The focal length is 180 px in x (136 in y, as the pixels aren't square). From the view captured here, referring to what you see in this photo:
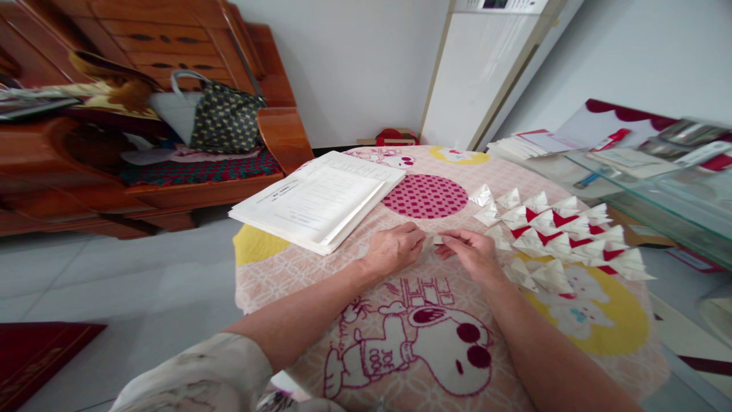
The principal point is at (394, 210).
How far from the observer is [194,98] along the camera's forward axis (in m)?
0.72

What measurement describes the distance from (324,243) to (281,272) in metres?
0.09

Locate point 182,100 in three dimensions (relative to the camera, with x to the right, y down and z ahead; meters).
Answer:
(-0.829, -0.574, 0.704)

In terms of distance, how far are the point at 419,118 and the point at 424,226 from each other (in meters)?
1.25

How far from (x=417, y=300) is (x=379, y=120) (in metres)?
1.40

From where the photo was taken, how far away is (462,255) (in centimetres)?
28.1

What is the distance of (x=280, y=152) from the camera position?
0.68 meters

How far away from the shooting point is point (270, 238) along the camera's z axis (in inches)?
13.80

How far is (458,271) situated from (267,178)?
0.83m

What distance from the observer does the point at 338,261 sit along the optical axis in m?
0.33

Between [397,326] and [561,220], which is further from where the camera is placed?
[561,220]

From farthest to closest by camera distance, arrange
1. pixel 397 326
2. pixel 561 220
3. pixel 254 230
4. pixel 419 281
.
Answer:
pixel 561 220
pixel 254 230
pixel 419 281
pixel 397 326

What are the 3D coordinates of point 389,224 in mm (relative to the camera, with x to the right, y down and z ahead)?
(-8, 39, 397)

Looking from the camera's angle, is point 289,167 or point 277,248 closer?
point 277,248

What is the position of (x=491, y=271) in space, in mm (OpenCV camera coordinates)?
(142, 115, 259)

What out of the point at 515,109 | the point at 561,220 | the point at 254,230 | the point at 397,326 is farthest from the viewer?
the point at 515,109

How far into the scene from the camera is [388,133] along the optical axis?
4.257ft

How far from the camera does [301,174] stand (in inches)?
19.07

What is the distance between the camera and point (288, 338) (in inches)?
8.06

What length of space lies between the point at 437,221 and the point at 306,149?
64.4 centimetres

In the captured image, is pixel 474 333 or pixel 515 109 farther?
pixel 515 109

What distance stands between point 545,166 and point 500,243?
0.87 metres

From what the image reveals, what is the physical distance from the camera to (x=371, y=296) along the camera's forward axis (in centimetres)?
28.9
